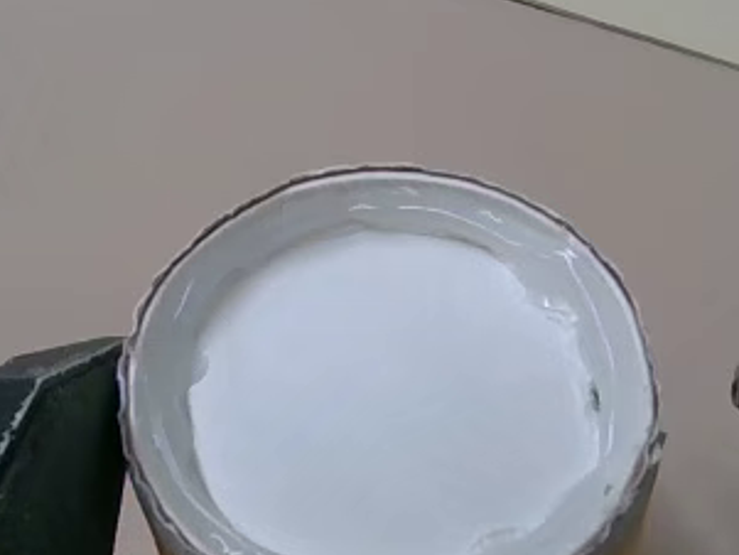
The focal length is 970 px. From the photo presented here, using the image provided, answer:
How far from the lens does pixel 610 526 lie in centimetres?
8.2

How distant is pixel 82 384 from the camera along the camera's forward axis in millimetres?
86

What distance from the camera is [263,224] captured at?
10.2cm

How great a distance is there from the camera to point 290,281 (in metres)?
0.100

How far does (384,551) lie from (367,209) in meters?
0.039

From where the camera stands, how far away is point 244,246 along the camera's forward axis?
10.1cm

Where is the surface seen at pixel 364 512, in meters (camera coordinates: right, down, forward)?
(0.000, 0.020, 0.083)

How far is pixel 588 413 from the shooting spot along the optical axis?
90 millimetres

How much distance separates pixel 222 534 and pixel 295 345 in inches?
0.84

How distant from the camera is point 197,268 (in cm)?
9.9

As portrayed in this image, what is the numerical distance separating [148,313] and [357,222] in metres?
0.024

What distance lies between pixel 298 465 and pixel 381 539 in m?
0.011

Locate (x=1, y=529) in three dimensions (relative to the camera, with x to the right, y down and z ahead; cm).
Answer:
(-2.5, 1.7, 6.4)

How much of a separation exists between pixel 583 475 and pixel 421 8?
18.7 cm

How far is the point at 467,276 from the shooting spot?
0.101 m

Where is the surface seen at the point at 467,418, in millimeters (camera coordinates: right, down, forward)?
(9, 13, 90)

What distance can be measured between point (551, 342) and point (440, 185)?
21mm

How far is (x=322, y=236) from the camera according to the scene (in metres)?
0.103
